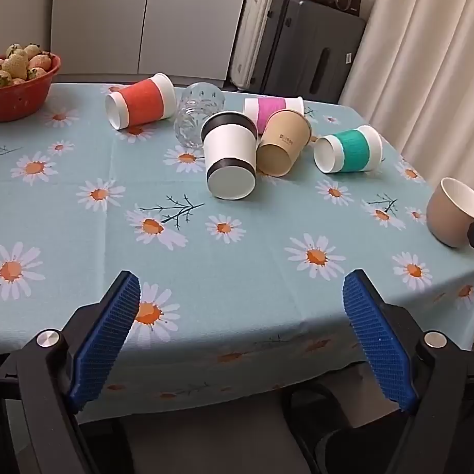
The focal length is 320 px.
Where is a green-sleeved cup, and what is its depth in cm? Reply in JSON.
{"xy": [348, 150], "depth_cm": 43.8}
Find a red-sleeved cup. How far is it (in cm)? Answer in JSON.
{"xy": [140, 101], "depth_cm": 41.9}
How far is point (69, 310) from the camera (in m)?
0.216
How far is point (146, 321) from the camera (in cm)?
23.0
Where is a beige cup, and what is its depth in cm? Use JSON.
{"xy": [458, 217], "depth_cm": 35.4}
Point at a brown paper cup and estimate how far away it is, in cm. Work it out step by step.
Pixel: (284, 150)
Edge pixels: (262, 135), (302, 150)
Size in the image = √((302 − 262)² + (150 − 135)²) = 43 px
Real size ≈ 5.8 cm
Distance from the camera = focal length × real size ÷ size in the image = 320 × 5.8 ÷ 43 = 43.2 cm
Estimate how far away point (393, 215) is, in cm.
42.4
